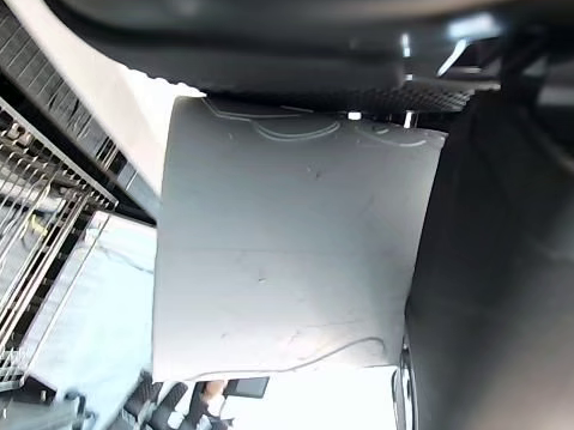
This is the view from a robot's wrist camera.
Query: Looking at this photo, what's the depth of the cup at (289,250) in mm? Tell me briefly.
Result: 73mm, roughly.
Query: camera to point (275,70) distance pls
(Unit: mm) Tell me briefly.
Result: The camera is 57mm from point (275,70).
Query: Guess how far point (338,349) is from the lens. (Unit: mm) Tell me briefly.
Result: It's roughly 73mm from the lens.
Query: point (368,244) further than 54mm from cam
True or false?
Result: true
Query: Can you tell me which is farther away, point (231,143) or point (393,37)? Tell me briefly.
Result: I think point (231,143).
